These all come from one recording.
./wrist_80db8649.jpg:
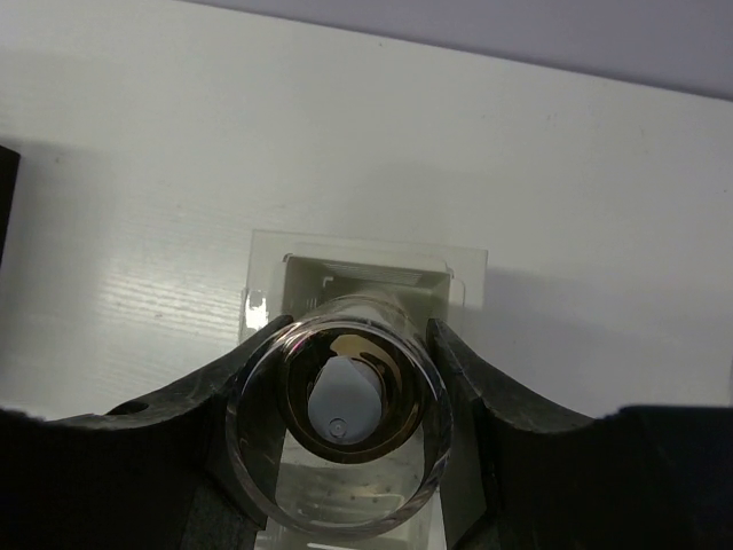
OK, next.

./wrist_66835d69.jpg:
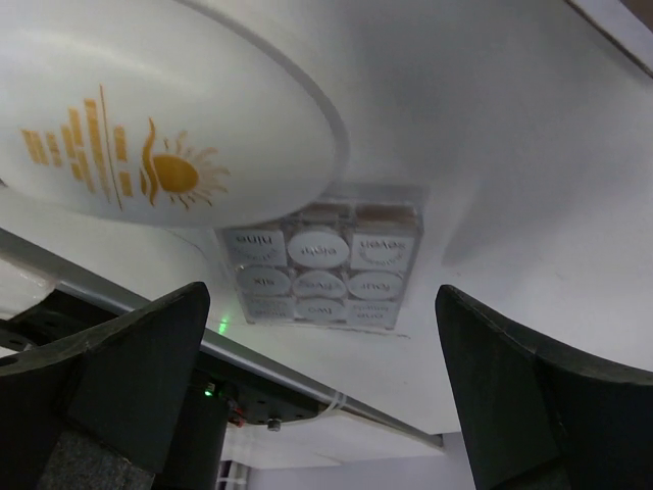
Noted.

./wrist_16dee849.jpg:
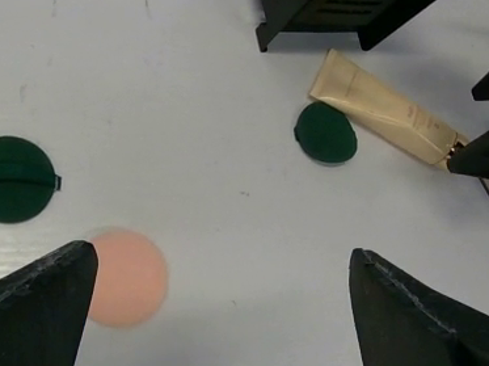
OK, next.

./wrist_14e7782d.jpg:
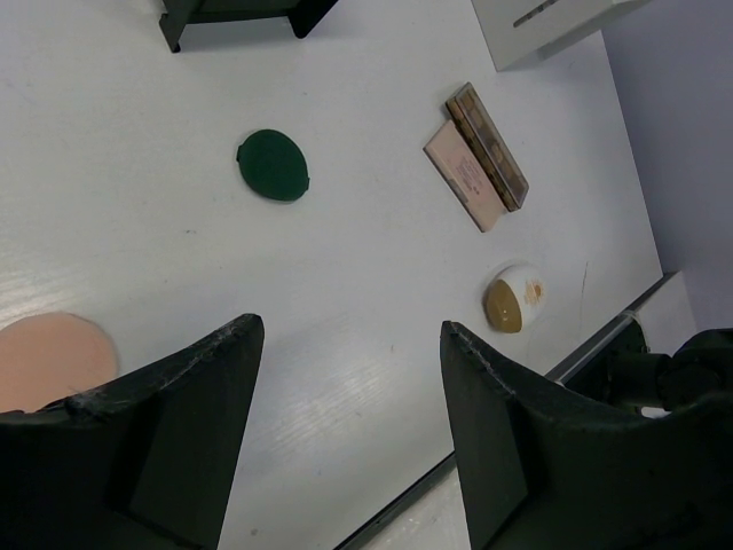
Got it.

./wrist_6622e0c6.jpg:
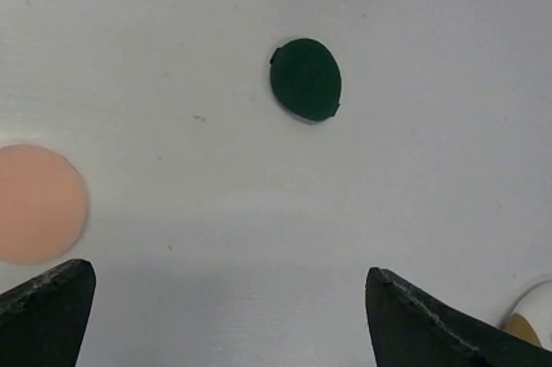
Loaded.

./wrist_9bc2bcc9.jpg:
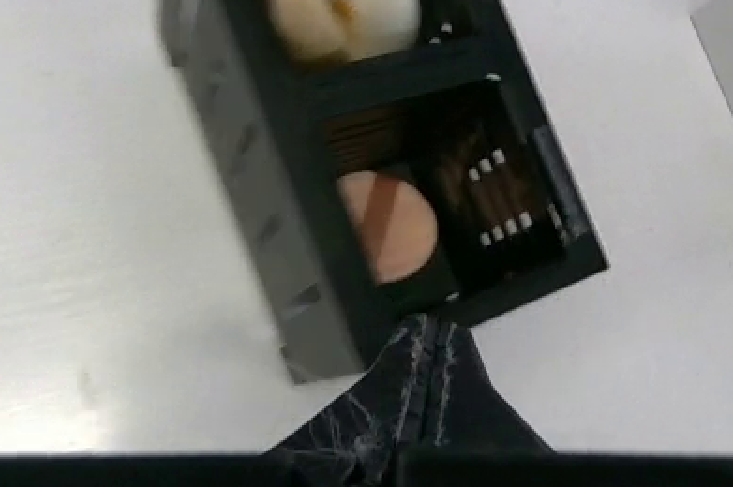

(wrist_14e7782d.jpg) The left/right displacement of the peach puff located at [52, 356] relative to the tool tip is 157 mm left.
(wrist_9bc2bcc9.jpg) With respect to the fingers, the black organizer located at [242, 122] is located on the left.
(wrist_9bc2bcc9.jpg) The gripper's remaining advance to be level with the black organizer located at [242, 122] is 129 mm.
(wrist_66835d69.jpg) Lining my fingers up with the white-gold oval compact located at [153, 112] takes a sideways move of 30 mm left.
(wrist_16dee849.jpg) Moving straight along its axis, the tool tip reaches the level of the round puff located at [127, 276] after 87 mm.
